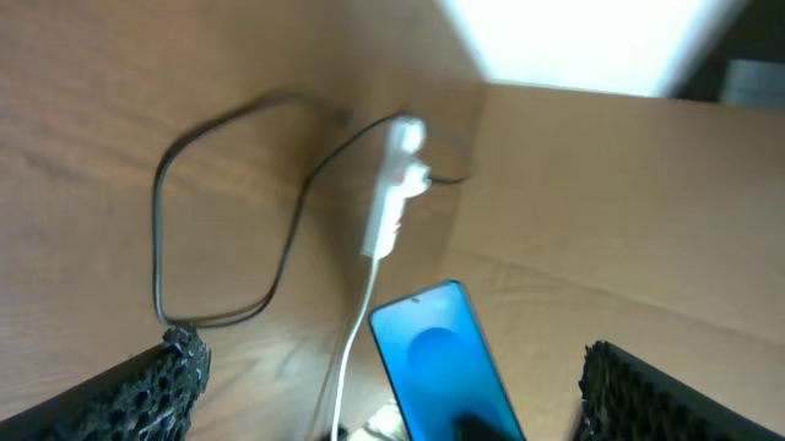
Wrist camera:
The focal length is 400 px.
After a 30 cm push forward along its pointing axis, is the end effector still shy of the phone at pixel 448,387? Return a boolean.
False
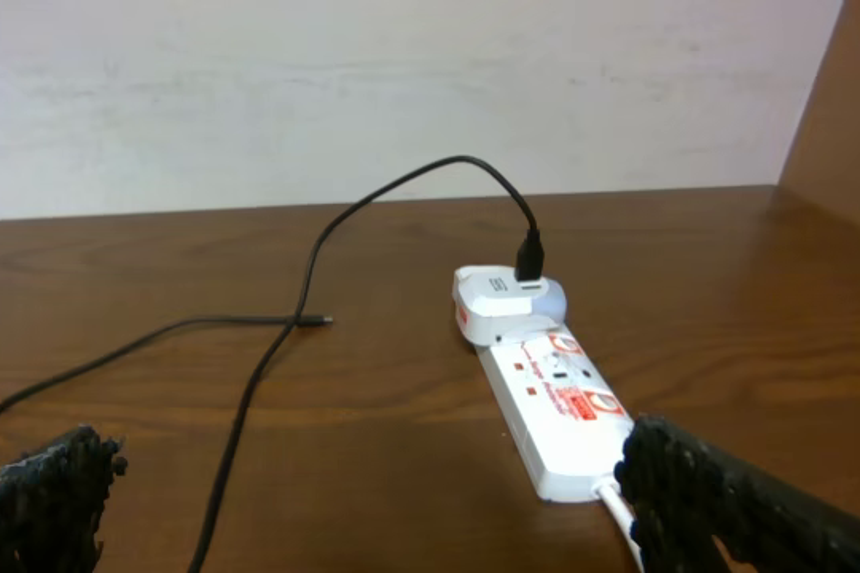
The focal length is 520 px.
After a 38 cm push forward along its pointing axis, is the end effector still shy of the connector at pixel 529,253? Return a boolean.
False
